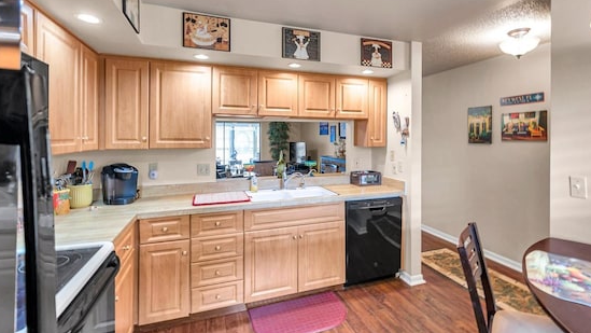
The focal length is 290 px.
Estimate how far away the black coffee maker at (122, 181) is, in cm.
235.5
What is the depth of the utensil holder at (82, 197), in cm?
223.0
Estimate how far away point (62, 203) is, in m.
2.057
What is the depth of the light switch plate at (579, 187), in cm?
175.4
